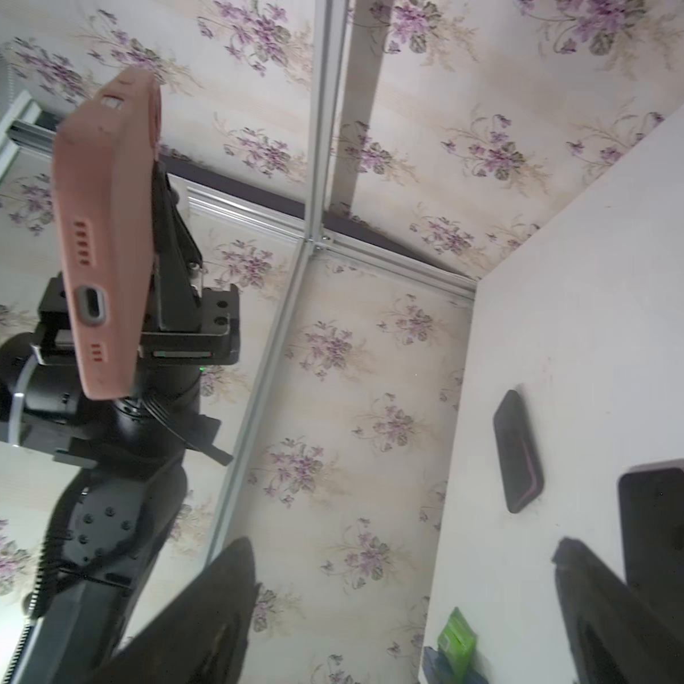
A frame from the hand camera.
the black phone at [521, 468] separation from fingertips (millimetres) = 443
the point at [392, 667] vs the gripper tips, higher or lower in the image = lower
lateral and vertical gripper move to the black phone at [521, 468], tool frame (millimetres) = 156 to the right, 271 down
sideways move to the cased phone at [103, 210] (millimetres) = 67 to the left
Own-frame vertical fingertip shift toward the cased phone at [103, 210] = up
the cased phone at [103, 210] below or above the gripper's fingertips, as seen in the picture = above
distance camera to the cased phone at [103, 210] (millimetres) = 86
